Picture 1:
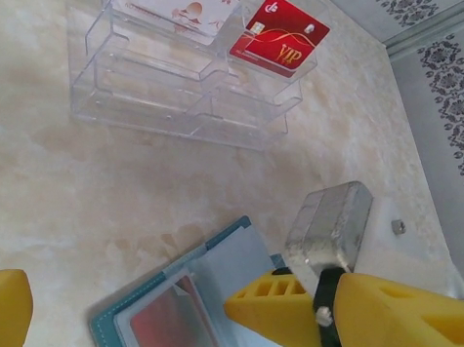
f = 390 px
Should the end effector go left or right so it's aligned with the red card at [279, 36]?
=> Right.
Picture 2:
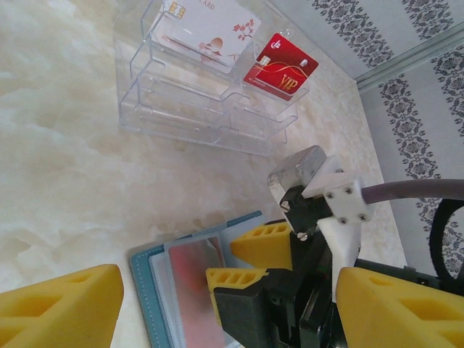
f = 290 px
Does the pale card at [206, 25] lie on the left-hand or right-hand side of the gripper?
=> Left.
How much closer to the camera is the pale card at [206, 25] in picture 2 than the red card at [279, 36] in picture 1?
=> 82 millimetres.
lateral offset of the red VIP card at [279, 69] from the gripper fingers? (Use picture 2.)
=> Right: 52 millimetres.
